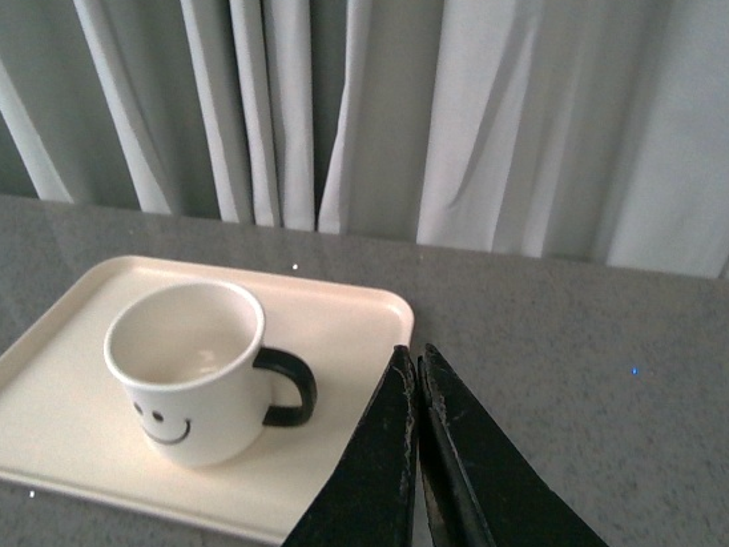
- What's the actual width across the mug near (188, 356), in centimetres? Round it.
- Approx. 8 cm
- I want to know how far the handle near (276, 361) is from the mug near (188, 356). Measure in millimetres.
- Approx. 87 mm
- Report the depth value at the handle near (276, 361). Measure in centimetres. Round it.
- Approx. 31 cm
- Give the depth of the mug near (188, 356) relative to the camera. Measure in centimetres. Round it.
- Approx. 37 cm
